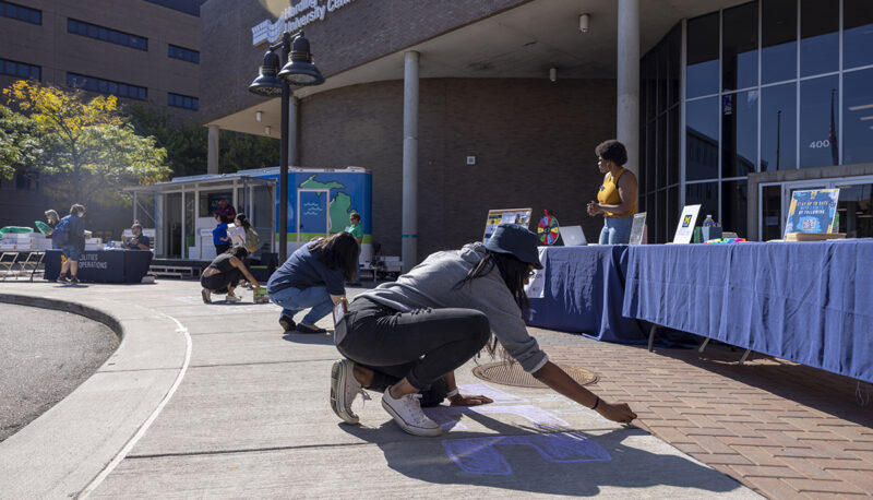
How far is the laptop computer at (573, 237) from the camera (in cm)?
738.3
